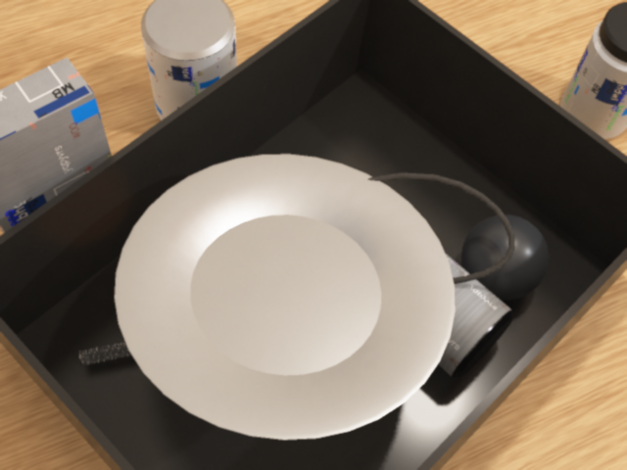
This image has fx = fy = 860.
### Depth of the ball at (496, 246) from the viewer?
64.4 centimeters

### The plate at (284, 297) is how far from the camera?
58.6 centimeters

### Tell me if the can at (186, 48) is nearer to the camera than 30 centimeters.
nope

### Say the depth of the spot at pixel (277, 288).
59.0 centimeters

### From this vantage point, how far off is the spot at pixel (406, 192)?
73.7 centimeters

### What's the z-distance of the spot at pixel (413, 19) from the camera?
69.6 centimeters

### Say the depth of the spot at pixel (92, 360).
63.8 centimeters

### Depth of the spot at pixel (74, 182) from the viewer?
59.1 centimeters

